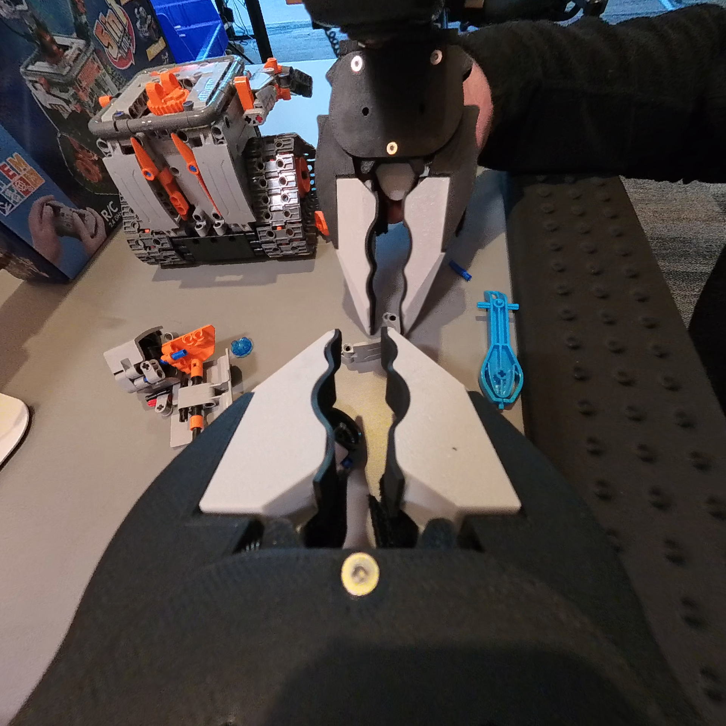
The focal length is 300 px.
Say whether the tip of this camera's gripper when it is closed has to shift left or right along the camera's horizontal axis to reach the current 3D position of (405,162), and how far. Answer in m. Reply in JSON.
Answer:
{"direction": "right", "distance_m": 0.025}

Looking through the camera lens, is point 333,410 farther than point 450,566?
Yes

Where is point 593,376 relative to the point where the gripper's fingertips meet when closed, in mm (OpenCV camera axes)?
(135, 23, 27)

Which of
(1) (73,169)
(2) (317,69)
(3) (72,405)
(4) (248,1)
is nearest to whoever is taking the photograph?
(3) (72,405)

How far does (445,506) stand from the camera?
6.3 cm

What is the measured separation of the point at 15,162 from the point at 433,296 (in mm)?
351

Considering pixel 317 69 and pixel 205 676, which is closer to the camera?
pixel 205 676

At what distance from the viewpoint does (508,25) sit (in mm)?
224

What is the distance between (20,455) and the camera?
21.1 centimetres

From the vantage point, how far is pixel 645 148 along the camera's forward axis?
24.5 centimetres

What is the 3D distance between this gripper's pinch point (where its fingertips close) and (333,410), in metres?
0.058

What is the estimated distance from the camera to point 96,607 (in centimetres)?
4.9

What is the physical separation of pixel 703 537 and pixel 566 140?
0.944 feet

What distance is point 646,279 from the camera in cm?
21.1

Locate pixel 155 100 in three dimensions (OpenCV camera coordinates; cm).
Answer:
(-13.7, -17.3, 20.0)

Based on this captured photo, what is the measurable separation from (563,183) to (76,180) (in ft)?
1.471

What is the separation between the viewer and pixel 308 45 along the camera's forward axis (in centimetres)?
263.6

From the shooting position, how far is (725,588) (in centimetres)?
12.8

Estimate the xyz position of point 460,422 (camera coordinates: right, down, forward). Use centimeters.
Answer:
(2.7, 1.6, 8.3)

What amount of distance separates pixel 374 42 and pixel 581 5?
46.9cm

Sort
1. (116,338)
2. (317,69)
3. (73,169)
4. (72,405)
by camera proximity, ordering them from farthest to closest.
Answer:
(317,69)
(73,169)
(116,338)
(72,405)

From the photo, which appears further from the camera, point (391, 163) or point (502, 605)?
point (391, 163)

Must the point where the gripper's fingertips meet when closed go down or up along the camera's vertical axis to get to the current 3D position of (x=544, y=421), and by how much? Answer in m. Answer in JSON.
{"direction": "down", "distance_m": 0.049}

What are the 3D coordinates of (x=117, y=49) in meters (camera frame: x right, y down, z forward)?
(-0.251, -0.320, 0.311)

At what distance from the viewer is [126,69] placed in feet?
1.057

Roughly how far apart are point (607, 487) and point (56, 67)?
510 mm

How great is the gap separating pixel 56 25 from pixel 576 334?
0.484 meters
